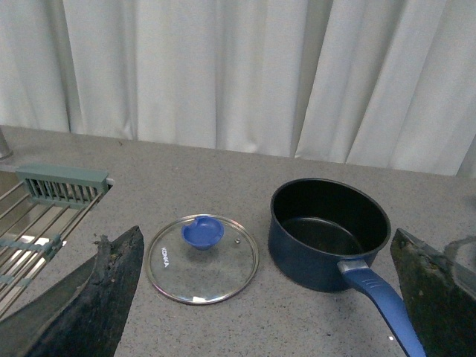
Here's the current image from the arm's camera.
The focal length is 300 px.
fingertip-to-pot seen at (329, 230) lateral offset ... 14.9 cm right
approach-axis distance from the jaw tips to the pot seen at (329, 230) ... 32.3 cm
